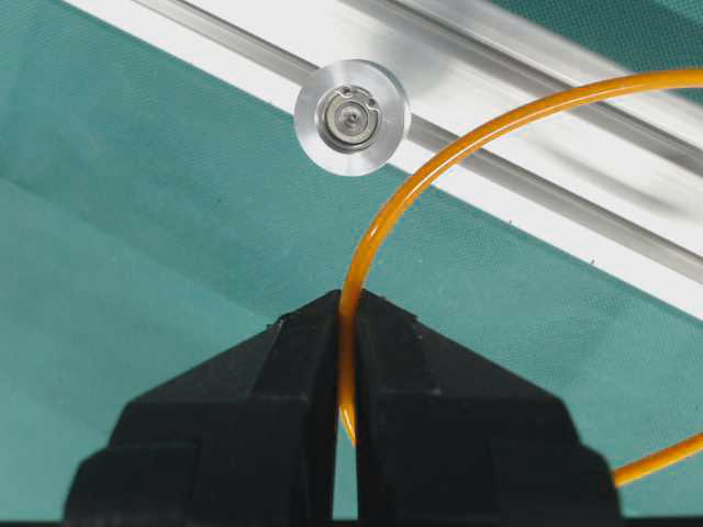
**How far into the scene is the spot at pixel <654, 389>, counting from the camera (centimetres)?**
27.8

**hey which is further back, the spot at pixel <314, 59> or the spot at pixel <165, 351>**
spot at pixel <165, 351>

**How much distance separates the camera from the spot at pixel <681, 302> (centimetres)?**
23.7

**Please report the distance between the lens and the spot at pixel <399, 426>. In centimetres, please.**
7.9

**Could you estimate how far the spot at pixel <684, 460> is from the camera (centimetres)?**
28.5

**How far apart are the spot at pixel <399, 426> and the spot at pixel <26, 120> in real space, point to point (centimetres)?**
27.5

